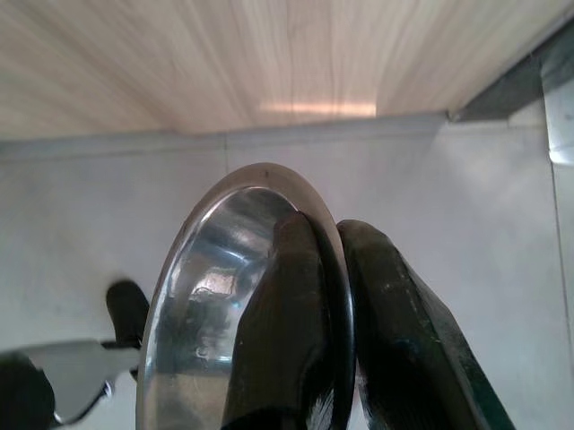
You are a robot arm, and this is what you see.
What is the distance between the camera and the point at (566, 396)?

24.2 in.

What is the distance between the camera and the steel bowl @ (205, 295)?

6.8 in.

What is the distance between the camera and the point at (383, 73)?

18.5 in.

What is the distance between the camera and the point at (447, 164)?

25.2 in.

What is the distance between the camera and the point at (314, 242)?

3.2 in.

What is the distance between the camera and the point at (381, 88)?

20.5 in.

